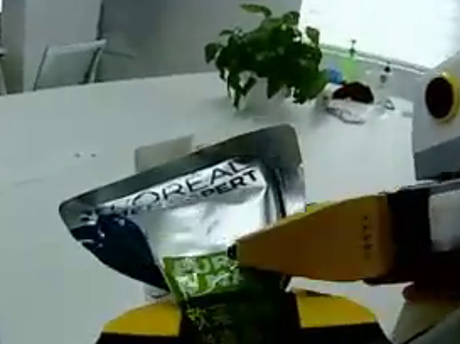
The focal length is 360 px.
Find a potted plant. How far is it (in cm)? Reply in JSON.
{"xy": [277, 56], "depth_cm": 100.7}
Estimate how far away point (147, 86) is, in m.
1.330
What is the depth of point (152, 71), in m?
3.483
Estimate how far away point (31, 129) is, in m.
0.761
